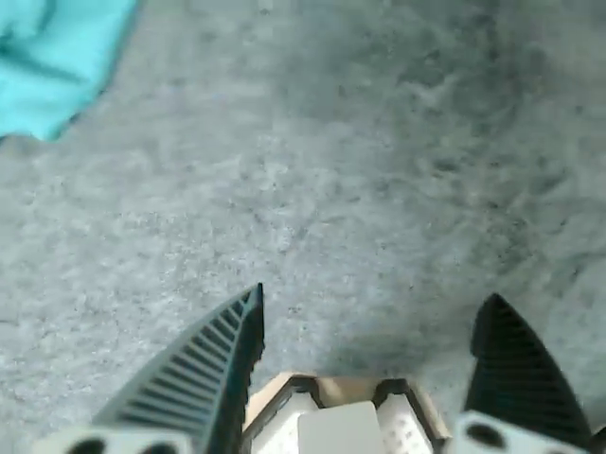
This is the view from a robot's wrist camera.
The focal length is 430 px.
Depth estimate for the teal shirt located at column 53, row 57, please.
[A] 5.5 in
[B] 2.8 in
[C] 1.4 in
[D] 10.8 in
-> [A] 5.5 in
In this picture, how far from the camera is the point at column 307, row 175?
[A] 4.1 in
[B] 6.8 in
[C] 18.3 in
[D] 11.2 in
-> [B] 6.8 in
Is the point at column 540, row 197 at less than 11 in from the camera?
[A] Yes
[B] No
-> [A] Yes
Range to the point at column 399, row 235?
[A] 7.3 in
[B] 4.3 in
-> [A] 7.3 in
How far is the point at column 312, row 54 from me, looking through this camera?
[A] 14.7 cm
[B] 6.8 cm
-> [A] 14.7 cm
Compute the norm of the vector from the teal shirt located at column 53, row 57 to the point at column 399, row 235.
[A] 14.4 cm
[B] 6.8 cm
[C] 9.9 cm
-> [A] 14.4 cm
